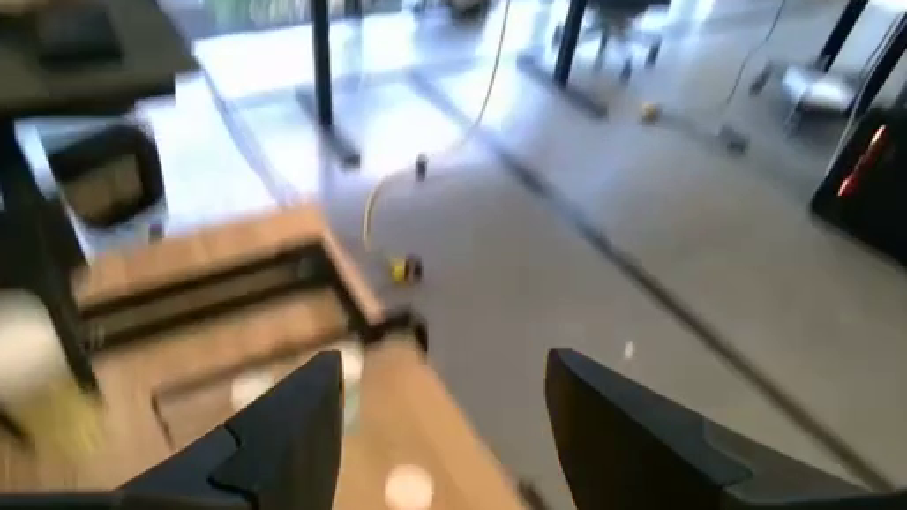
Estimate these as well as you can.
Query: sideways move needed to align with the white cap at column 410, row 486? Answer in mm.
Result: left: 4 millimetres
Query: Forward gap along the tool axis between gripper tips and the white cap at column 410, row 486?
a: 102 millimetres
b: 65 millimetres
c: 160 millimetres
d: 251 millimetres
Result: c: 160 millimetres
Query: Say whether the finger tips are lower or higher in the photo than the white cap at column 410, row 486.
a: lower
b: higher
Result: b: higher
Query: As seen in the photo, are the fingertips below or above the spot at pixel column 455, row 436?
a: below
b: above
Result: b: above
